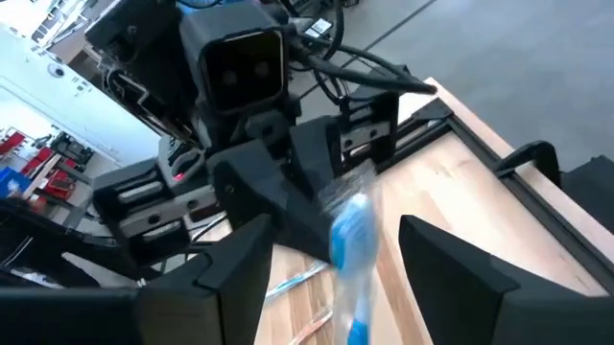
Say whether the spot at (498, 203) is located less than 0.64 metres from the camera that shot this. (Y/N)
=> Y
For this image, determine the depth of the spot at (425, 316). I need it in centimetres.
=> 8.7 centimetres, roughly.
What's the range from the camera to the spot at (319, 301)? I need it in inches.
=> It's roughly 20.5 inches from the lens.
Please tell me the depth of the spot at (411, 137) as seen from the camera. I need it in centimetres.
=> I'd estimate 60.6 centimetres.
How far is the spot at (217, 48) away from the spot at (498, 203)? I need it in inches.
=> Just about 17.5 inches.
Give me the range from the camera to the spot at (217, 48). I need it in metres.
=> Looks like 0.153 metres.
